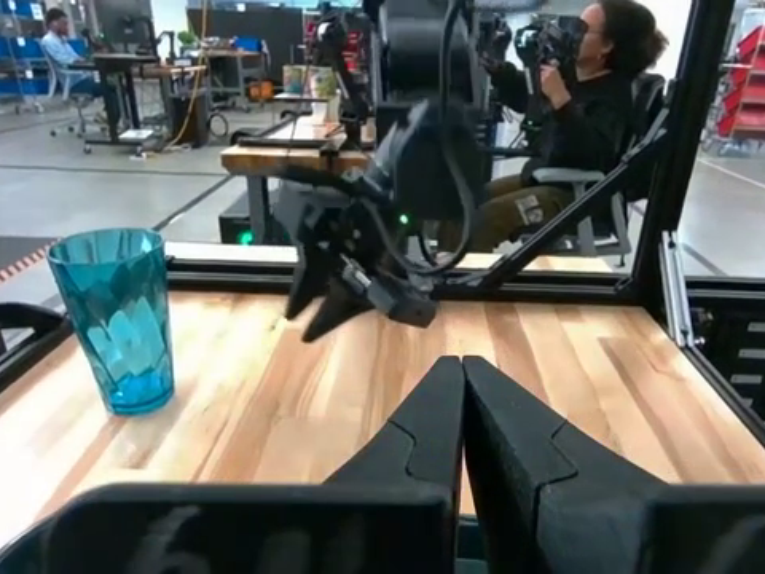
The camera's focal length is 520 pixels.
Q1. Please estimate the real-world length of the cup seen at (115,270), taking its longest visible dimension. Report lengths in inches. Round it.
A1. 7 in.

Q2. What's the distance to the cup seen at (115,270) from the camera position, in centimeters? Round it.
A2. 43 cm.

